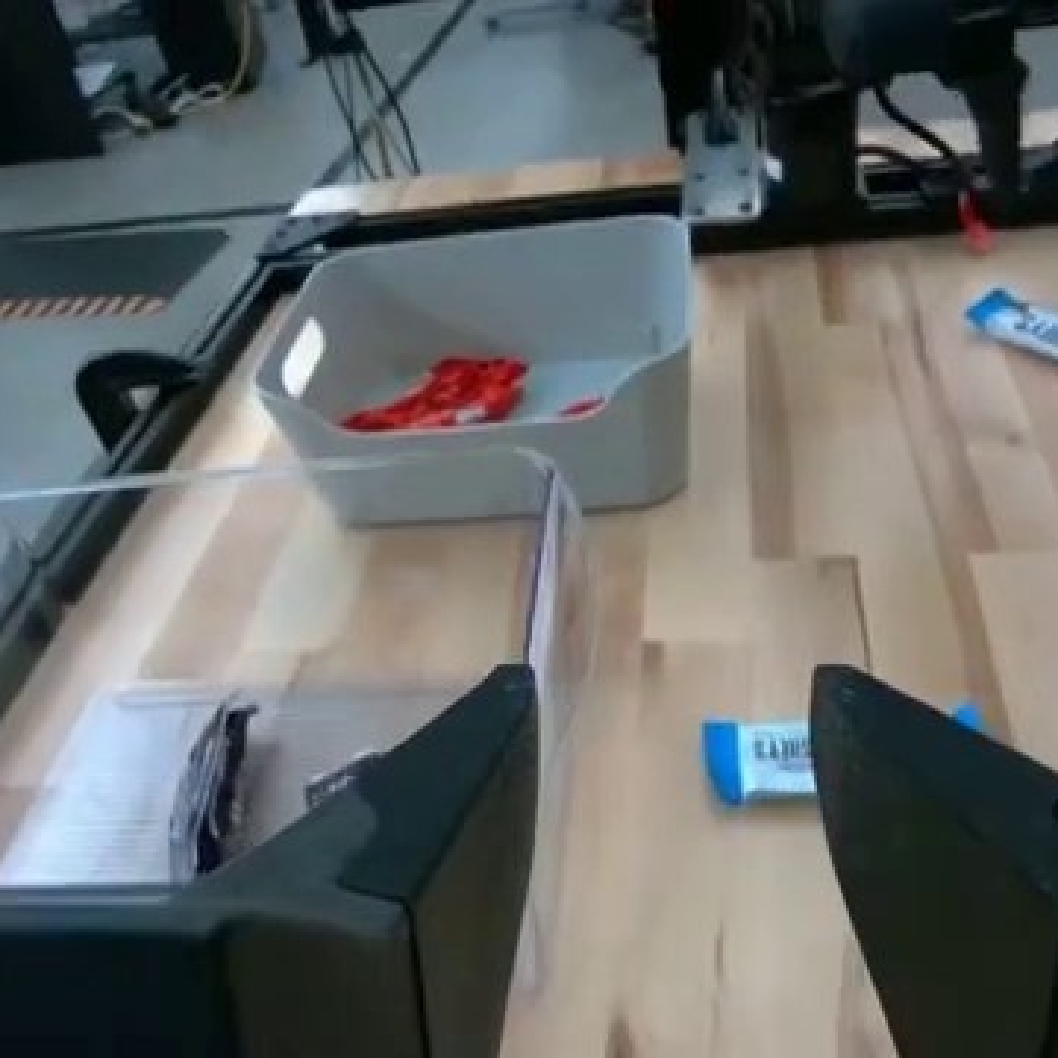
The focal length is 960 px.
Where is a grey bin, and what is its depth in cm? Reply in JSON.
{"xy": [565, 295], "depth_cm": 50.4}
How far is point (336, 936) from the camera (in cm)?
4.5
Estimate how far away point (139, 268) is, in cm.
279.6
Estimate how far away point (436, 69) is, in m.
3.674
